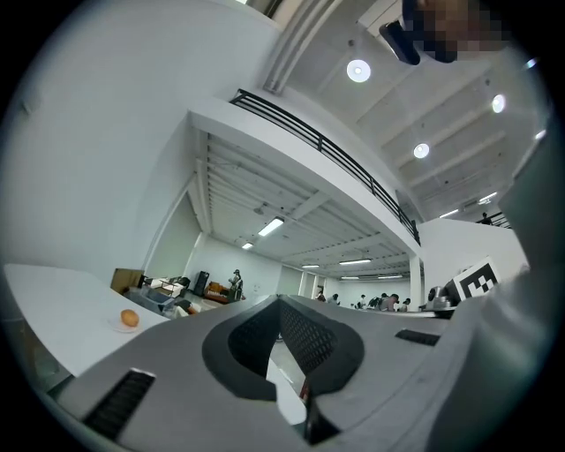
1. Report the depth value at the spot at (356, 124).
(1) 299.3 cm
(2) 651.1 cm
1
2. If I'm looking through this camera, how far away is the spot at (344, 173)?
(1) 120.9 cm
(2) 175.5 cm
2
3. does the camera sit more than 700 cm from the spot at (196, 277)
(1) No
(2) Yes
1
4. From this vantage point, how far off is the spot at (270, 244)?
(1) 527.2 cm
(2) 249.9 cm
1
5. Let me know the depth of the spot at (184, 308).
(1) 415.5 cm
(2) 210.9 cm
2
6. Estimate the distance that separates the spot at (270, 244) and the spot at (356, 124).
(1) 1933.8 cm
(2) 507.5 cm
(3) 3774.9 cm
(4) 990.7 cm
2
